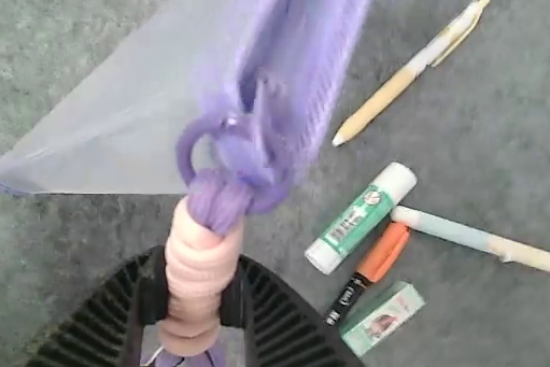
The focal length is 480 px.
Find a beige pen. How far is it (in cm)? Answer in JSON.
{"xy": [413, 68], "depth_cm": 31.7}
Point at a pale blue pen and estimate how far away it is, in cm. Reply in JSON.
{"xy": [478, 241], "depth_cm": 31.0}
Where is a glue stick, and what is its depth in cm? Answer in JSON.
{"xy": [360, 215], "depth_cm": 29.8}
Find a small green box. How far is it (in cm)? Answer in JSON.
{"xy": [383, 318], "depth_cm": 29.5}
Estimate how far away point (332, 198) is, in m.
0.313
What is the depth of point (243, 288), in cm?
11.4
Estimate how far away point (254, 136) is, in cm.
9.9
